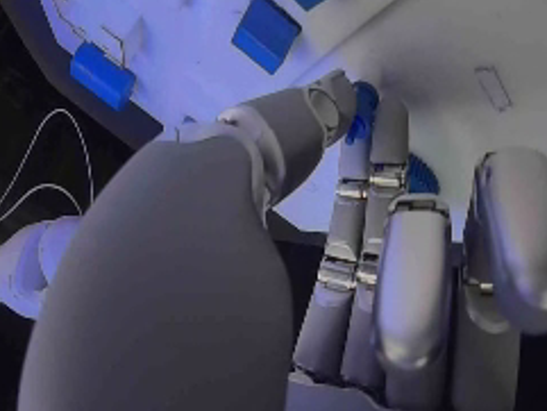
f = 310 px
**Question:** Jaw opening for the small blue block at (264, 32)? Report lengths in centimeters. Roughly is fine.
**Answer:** I'd estimate 2 cm.

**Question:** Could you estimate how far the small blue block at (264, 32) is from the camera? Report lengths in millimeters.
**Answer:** That's 110 mm.

